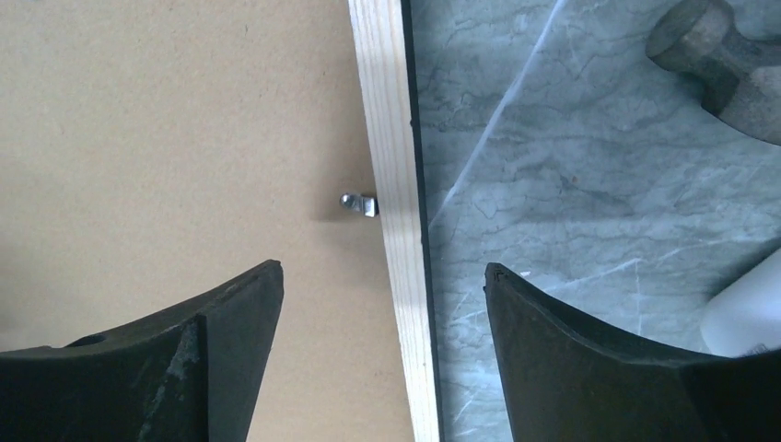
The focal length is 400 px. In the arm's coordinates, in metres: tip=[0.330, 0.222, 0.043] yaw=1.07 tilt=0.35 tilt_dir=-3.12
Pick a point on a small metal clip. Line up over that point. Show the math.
Small metal clip: at (362, 203)
Spot straight below the gripper: (391, 242)
Gap right in the image ≈ -0.014 m
Gap up in the image ≈ 0.012 m
Image right, in the arm's axes = (cos(yaw), sin(yaw)) = (cos(1.07), sin(1.07)) = (0.480, 0.877)
Image up, in the arm's axes = (-sin(yaw), cos(yaw)) = (-0.877, 0.480)
Move = gap right × image right + gap up × image up = -0.014 × (0.480, 0.877) + 0.012 × (-0.877, 0.480) = (-0.017, -0.007) m
Target = tip + move = (0.330, 0.222) + (-0.017, -0.007) = (0.313, 0.215) m
Length of the move = √((-0.017)² + (-0.007)²) = 0.018 m
Lined up before moving (within 0.02 m)? 0.018 < 0.02, so yes
